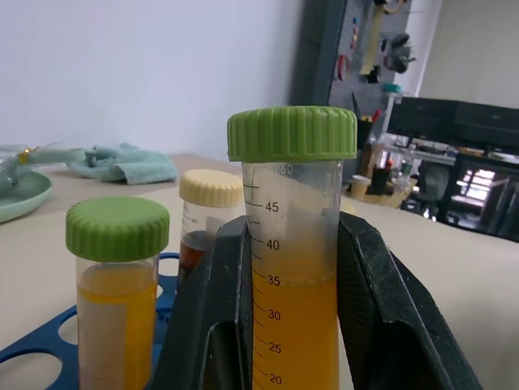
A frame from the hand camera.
Let's figure out how wide the green cap at [110, 229] is.
A: 34 mm
B: 20 mm
Answer: A
i need the depth for the green cap at [110, 229]
A: 217 mm
B: 105 mm
Answer: B
